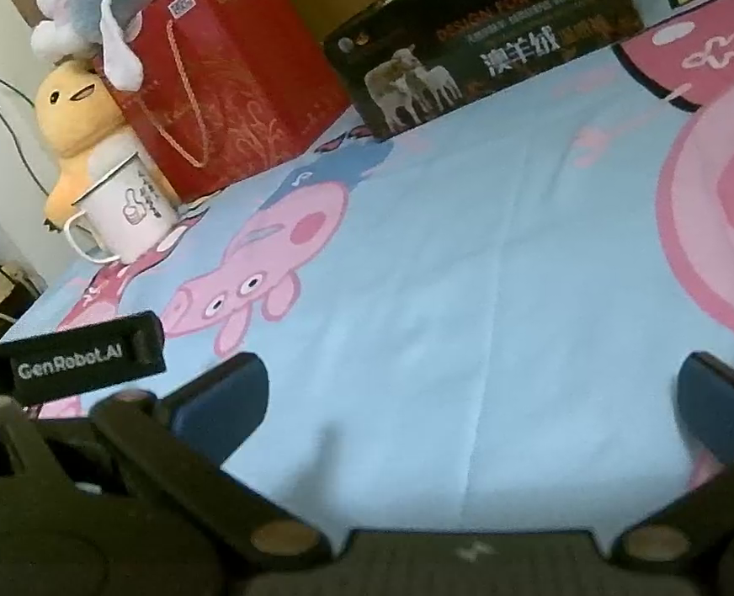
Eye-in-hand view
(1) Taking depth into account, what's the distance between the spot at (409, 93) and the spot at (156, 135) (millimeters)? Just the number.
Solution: 355
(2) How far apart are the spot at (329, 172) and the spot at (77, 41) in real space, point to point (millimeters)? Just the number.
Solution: 357
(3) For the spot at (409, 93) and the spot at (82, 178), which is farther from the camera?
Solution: spot at (82, 178)
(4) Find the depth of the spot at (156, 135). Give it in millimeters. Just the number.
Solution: 645
